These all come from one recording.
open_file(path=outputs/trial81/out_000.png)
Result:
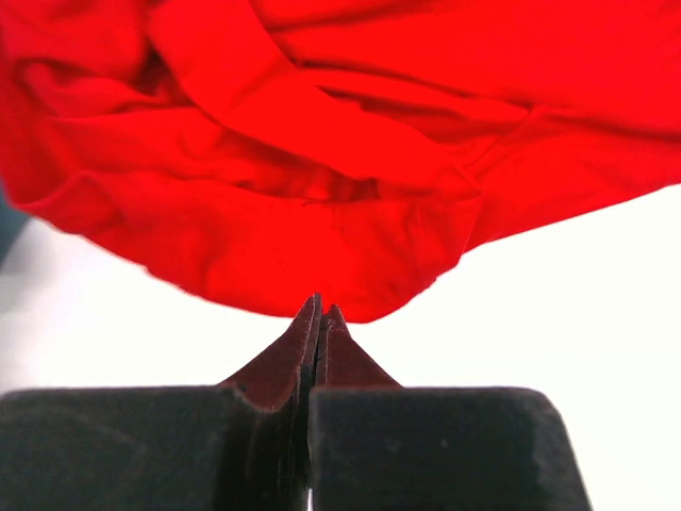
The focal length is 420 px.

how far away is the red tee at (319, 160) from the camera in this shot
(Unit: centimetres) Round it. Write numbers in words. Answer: twenty centimetres
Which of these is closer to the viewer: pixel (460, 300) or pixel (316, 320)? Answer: pixel (316, 320)
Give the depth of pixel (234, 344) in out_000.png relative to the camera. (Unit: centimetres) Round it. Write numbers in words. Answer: twenty-four centimetres
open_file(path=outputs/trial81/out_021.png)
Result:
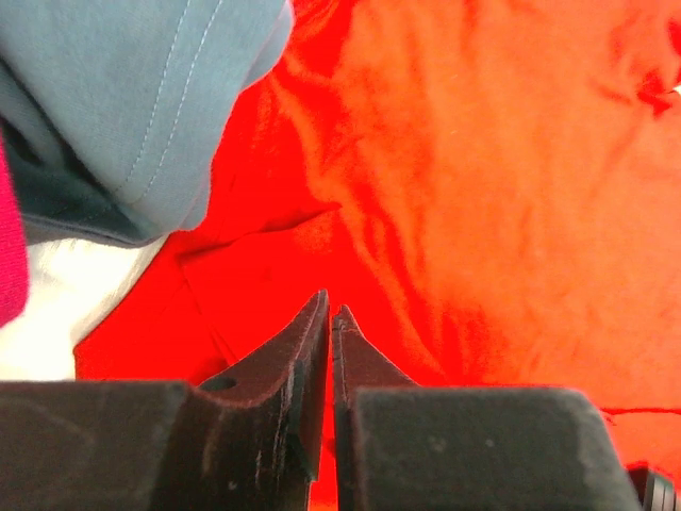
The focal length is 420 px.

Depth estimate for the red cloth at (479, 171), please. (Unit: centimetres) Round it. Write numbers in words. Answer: twenty-five centimetres
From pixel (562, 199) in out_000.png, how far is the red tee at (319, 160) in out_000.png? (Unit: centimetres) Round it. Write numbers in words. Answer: fourteen centimetres
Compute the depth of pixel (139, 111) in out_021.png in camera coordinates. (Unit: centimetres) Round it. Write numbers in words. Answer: ten centimetres
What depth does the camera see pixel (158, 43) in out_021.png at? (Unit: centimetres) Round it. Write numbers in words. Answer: nine centimetres
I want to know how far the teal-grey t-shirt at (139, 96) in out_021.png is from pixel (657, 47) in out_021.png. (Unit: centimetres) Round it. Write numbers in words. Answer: thirty-four centimetres
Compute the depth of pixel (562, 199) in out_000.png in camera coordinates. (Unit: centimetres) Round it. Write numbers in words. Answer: twenty-three centimetres
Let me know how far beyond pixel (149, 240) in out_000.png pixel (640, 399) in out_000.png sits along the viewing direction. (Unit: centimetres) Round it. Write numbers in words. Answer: four centimetres
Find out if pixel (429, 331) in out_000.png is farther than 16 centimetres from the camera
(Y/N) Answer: Y
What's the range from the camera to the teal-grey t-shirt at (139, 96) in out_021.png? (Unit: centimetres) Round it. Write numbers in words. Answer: ten centimetres
